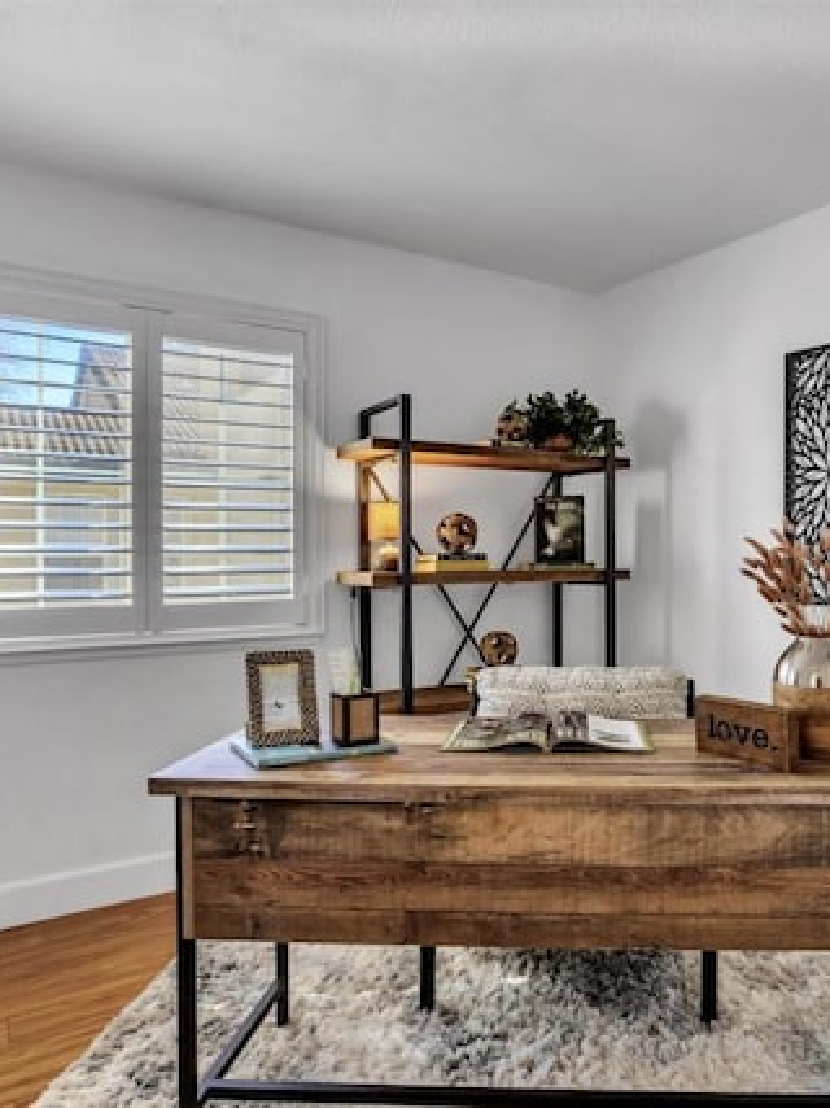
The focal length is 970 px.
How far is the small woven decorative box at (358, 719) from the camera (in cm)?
199.9
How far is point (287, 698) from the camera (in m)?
1.967
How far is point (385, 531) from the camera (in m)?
3.799
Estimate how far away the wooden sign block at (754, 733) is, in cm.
189.2
